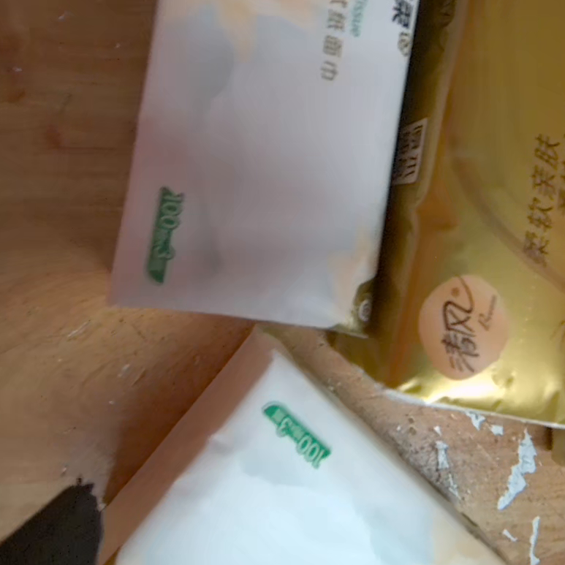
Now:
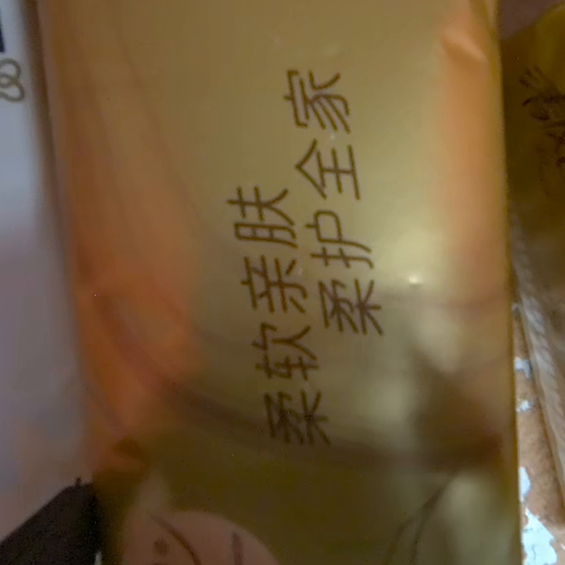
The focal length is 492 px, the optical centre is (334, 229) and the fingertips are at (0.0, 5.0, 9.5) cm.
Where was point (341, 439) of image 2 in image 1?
[550, 267]
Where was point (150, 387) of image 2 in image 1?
[476, 207]
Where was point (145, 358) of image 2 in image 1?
[476, 194]
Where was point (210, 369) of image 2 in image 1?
[506, 209]
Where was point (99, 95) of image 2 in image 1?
[489, 68]
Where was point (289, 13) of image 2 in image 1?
out of view
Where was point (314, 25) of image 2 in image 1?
out of view
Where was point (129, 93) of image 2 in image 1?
[503, 73]
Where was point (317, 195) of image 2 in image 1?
out of view
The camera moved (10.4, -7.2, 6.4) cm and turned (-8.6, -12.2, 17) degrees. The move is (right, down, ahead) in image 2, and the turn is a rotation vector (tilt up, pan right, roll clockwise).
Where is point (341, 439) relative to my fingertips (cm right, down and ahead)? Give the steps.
Match in image 1: (550, 267)
Lens distortion: small
Without the rotation = (550, 267) rotated by (8.6, 12.2, -17) degrees = (682, 103)
Parallax in x = 682 - 341 = 341 px
Pixels from centre = 682 - 334 = 348 px
Depth = (focal length · move right - pixels from centre · move ahead) / parallax = (492 · 10.4 - 348 · 6.4) / 341 = (5116.8 - 2227.2) / 341 = 2889.6 / 341 = 8.5 cm
Right of the camera ≈ 0.1 cm
Down from the camera ≈ 3.4 cm
From the fingertips = (right, down, depth) - fingertips = (0.1, 3.4, 8.5) - (0.0, 5.0, 9.5) = (0.1, -1.6, -1.0) cm
Between the fingers? no
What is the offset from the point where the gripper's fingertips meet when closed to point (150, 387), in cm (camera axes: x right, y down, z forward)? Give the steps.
Match in image 1: (476, 207)
Lens distortion: small
Without the rotation = (476, 207) rotated by (8.6, 12.2, -17) degrees = (577, 65)
Parallax in x = 577 - 150 = 427 px
Pixels from centre = 577 - 334 = 243 px
Depth = (focal length · move right - pixels from centre · move ahead) / parallax = (492 · 10.4 - 243 · 6.4) / 427 = (5116.8 - 1555.2) / 427 = 3561.6 / 427 = 8.3 cm
Right of the camera ≈ -3.1 cm
Down from the camera ≈ 2.5 cm
From the fingertips = (right, down, depth) - fingertips = (-3.1, 2.5, 8.3) - (0.0, 5.0, 9.5) = (-3.1, -2.5, -1.2) cm
Between the fingers? no
